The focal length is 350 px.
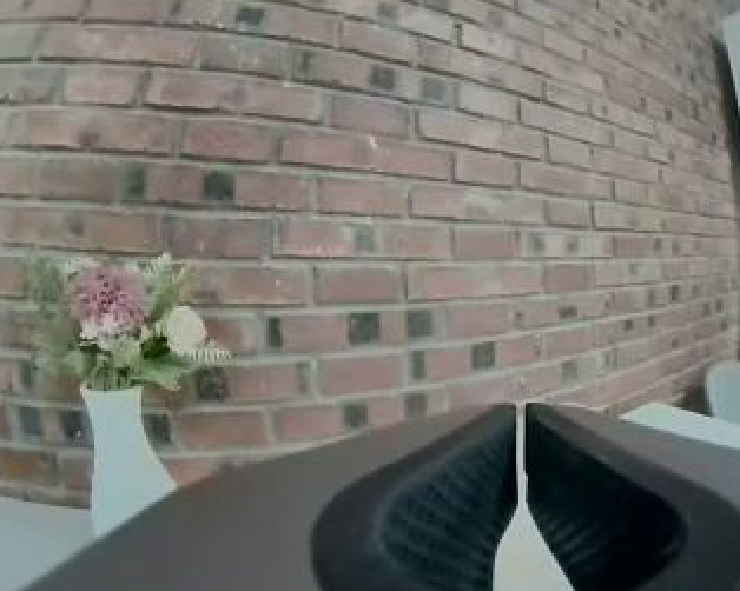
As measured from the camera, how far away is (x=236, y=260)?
1.550 ft

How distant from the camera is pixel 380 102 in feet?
1.600

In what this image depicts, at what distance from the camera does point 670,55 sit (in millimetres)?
622

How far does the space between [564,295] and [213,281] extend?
55.2 centimetres

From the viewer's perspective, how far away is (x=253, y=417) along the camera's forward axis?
19.34 inches

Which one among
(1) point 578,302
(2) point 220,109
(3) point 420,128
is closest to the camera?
(2) point 220,109

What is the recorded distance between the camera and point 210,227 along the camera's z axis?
1.520 feet

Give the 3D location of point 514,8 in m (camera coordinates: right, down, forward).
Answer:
(0.237, -0.560, 0.515)

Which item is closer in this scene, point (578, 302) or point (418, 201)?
point (418, 201)

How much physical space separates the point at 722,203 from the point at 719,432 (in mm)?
763

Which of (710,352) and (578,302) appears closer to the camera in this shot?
(578,302)

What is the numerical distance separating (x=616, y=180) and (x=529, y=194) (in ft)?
0.827

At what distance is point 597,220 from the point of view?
1.929 feet

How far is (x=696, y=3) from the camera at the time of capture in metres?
0.648

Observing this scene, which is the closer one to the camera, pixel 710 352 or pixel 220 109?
pixel 220 109

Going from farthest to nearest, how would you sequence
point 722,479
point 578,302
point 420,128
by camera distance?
point 578,302
point 420,128
point 722,479

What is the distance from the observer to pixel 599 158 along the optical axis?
1.910 feet

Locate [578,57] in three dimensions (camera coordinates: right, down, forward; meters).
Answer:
(0.406, -0.508, 0.554)

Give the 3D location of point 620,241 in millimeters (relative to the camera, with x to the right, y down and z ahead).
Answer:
(512, -102, 608)

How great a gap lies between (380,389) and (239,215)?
0.973 ft

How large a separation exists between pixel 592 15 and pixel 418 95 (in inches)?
21.46

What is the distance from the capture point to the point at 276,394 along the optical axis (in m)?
0.495

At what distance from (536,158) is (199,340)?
56.2 cm
